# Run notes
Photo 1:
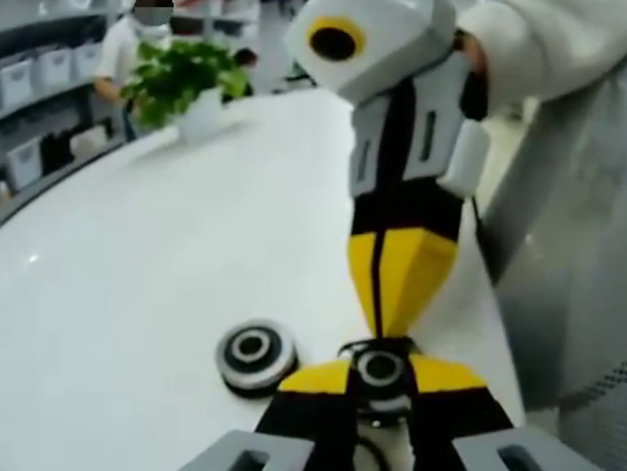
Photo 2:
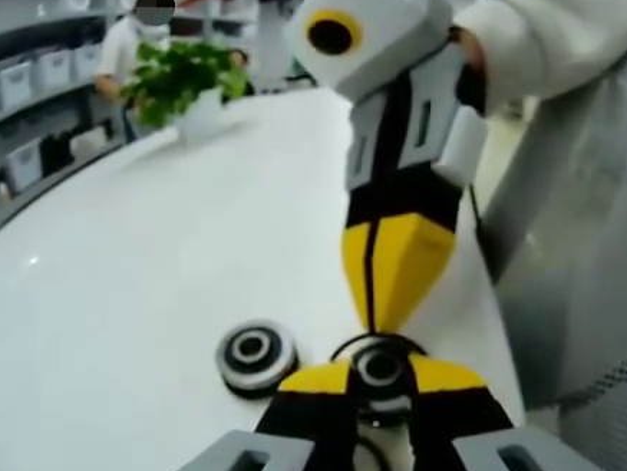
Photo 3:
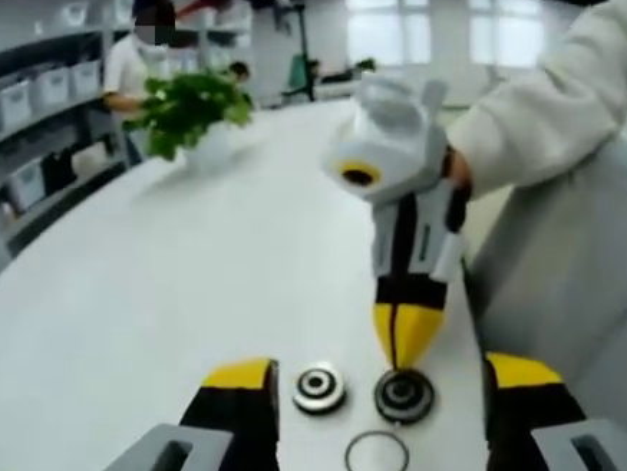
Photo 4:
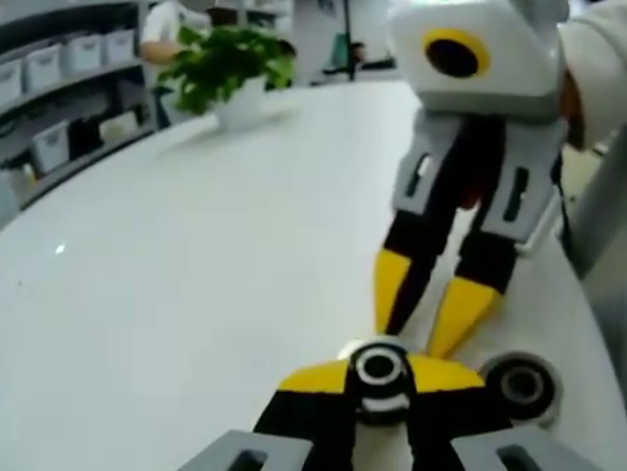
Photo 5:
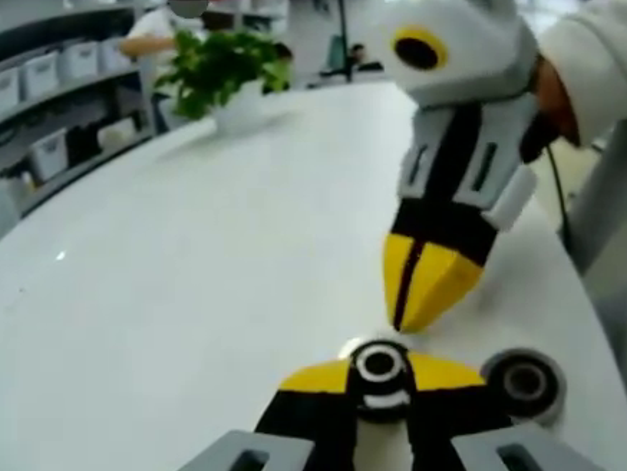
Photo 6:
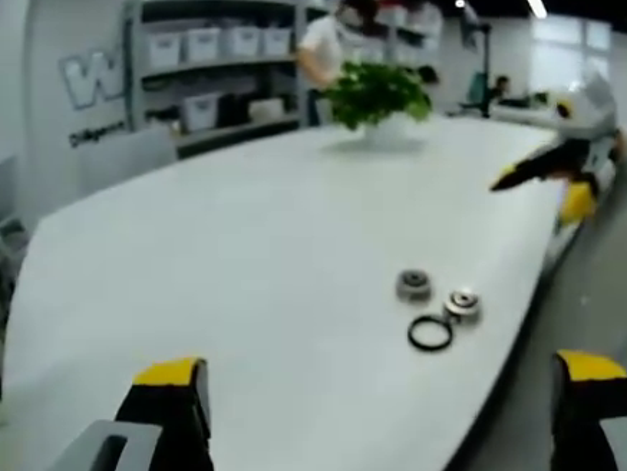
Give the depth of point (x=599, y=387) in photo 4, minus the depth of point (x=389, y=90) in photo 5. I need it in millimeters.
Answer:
-1081 millimeters
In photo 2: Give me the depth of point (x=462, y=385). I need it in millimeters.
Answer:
around 79 millimeters
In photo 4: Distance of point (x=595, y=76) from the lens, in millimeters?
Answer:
around 107 millimeters
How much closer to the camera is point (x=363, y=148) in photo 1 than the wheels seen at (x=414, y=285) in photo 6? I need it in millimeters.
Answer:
162 millimeters
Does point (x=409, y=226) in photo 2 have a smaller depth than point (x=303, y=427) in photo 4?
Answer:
no
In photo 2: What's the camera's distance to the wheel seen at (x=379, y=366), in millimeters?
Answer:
around 123 millimeters
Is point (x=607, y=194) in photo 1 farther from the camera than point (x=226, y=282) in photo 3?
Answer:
no
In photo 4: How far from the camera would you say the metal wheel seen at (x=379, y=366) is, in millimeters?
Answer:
around 120 millimeters
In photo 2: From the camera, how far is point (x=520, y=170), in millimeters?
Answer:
around 194 millimeters
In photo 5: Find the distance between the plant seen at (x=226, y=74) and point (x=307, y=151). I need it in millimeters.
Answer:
around 354 millimeters
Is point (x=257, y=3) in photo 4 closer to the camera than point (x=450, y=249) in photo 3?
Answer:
no
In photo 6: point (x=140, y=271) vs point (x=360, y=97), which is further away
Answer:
point (x=360, y=97)
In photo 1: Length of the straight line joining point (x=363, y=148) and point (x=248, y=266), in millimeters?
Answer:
around 131 millimeters
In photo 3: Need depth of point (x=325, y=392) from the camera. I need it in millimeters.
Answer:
around 204 millimeters
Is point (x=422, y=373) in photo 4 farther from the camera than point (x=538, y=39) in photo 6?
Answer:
no
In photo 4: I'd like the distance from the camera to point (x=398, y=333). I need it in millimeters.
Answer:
around 146 millimeters
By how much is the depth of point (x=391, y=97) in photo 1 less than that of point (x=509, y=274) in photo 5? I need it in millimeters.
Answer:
33 millimeters
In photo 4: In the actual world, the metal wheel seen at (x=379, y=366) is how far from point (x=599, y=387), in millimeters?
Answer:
around 117 millimeters
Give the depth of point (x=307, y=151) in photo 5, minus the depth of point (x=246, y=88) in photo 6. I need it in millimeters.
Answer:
-2294 millimeters
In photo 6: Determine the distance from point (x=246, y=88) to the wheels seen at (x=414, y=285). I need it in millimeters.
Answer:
around 3006 millimeters
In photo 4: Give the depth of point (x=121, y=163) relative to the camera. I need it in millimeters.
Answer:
around 731 millimeters
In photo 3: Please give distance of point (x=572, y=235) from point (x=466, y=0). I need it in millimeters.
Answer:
around 5477 millimeters
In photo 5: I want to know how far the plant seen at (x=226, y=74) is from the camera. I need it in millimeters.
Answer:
around 638 millimeters
